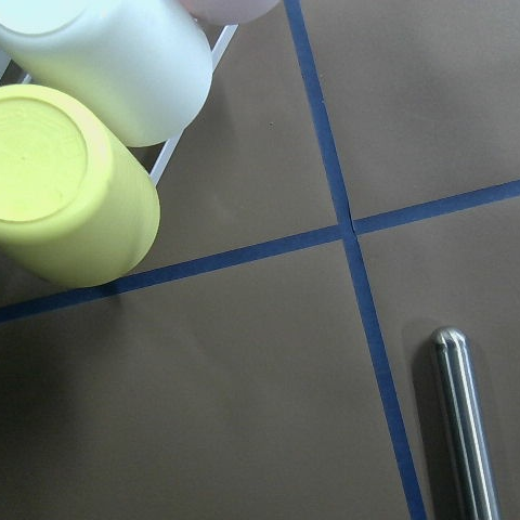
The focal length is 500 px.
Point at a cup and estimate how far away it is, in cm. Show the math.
Location: (49, 184)
Endpoints: (3, 250), (97, 118)
Apparent size = √((97 - 3)² + (250 - 118)²) = 162 px
Actual size ≈ 5.7 cm
Depth = focal length · actual size / apparent size = 500 · 5.7 / 162 = 17.6 cm
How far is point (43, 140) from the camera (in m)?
0.171
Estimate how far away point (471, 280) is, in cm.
31.7
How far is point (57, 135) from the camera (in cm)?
17.2
